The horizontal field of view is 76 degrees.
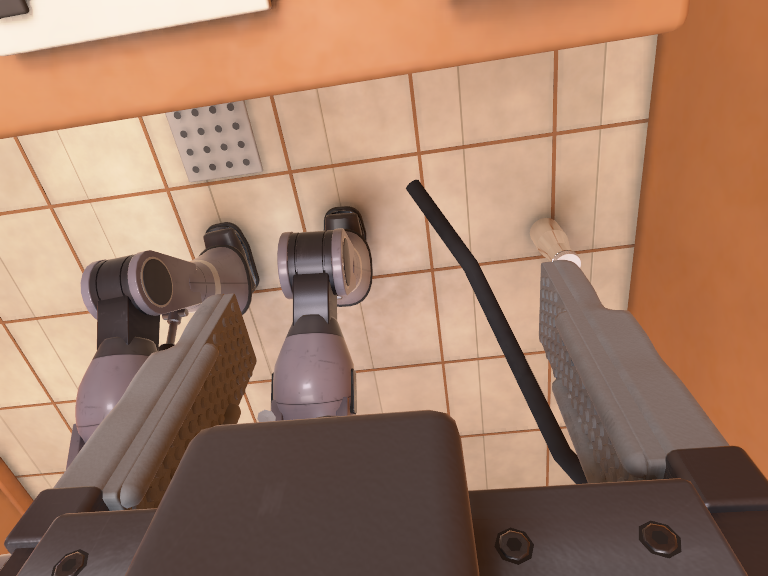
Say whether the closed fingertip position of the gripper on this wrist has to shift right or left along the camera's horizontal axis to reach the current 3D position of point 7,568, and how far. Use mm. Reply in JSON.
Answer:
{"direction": "left", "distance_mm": 64}

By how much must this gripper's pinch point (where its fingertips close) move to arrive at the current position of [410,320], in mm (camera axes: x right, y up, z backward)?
(71, -80, -1170)

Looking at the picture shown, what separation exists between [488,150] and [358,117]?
0.983 ft

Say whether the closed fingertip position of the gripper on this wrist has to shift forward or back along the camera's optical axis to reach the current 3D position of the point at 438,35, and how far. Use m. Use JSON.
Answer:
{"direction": "forward", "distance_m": 0.120}

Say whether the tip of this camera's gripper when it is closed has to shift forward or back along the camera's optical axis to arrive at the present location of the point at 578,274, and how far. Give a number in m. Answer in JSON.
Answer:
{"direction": "back", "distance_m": 0.022}

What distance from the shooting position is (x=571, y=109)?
1.052 meters

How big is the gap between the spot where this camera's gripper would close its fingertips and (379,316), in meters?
1.168

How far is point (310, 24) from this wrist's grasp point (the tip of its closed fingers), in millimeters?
203

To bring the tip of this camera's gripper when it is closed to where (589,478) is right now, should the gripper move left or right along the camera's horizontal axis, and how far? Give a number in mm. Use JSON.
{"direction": "right", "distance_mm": 44}

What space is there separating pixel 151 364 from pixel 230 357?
2.5 cm

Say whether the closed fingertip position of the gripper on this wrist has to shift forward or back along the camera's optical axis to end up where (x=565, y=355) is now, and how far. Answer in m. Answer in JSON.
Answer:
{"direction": "back", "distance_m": 0.032}

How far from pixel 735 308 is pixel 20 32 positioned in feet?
3.267

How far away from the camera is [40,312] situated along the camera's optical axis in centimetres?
134.2

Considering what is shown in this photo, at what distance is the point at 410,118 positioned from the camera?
42.07 inches

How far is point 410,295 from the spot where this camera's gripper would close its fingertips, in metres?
1.134

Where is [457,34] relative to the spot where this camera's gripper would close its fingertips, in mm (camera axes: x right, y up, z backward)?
(40, 153, -120)

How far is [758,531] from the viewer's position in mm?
70

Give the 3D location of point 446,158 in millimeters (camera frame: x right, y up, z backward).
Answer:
(142, 295, -1110)

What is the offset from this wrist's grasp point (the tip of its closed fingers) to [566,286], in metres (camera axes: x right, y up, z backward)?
(0.048, 0.009, 0.025)

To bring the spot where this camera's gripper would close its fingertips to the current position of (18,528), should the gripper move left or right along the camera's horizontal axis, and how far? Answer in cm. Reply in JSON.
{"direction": "left", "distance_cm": 6.5}
